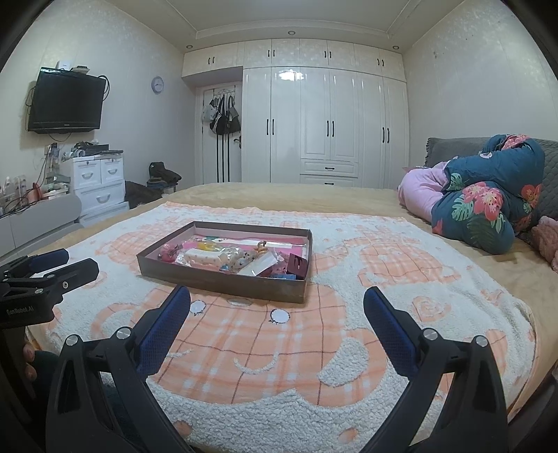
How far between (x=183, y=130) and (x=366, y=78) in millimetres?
2860

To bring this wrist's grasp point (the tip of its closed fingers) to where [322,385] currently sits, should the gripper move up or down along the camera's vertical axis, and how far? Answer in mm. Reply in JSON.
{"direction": "down", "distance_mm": 108}

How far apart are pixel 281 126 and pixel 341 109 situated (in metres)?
0.850

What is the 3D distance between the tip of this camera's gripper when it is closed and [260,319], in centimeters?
15.0

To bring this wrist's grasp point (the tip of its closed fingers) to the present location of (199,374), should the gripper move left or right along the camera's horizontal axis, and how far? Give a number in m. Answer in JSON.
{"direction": "left", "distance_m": 0.076}

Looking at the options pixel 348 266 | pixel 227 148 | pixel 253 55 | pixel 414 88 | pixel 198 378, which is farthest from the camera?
pixel 227 148

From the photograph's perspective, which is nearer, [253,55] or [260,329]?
[260,329]

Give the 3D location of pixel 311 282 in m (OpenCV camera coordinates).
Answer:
(0.059, 0.089, 0.350)

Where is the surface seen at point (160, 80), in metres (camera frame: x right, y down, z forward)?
(-1.540, -1.970, 2.007)

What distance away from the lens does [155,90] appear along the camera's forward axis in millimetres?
1972

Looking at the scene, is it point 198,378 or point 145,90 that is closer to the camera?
point 198,378

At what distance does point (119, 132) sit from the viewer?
1607mm

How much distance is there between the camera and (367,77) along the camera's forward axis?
2257mm

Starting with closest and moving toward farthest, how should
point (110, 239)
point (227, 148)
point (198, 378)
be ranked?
point (198, 378), point (110, 239), point (227, 148)

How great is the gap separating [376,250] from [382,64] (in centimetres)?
325.5

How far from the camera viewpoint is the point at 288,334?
22.7 cm

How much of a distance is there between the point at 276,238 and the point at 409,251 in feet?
1.085

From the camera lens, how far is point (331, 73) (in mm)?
2306

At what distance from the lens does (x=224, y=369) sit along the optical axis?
173 millimetres

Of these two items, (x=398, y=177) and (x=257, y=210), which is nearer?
(x=257, y=210)

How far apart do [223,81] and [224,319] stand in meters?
3.733

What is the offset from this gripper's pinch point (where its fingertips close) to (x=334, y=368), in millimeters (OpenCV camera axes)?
(57, 103, 47)

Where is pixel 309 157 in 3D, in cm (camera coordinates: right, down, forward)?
(43.4, -95.8, 271.9)

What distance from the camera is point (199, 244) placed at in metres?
0.443

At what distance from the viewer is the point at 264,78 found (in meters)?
2.422

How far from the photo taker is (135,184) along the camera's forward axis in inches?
63.45

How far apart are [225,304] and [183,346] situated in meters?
0.098
